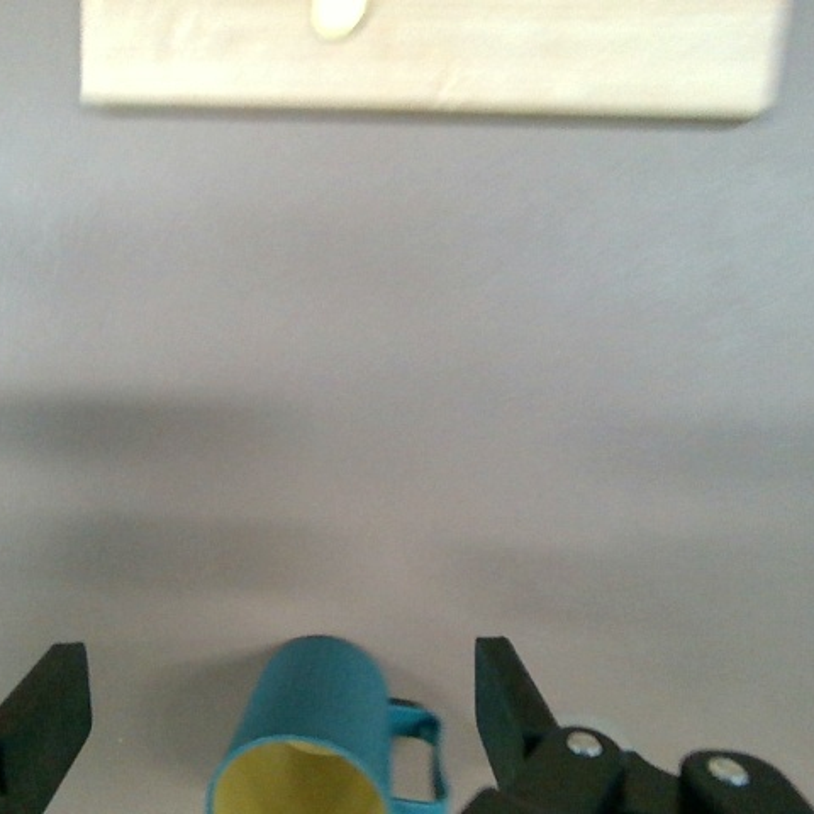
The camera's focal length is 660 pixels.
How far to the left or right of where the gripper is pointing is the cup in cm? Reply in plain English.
0.5 centimeters right to line up with the cup.
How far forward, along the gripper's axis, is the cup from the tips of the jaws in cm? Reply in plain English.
The cup is 10.4 centimeters ahead.
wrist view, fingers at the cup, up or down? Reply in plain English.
Should be down.
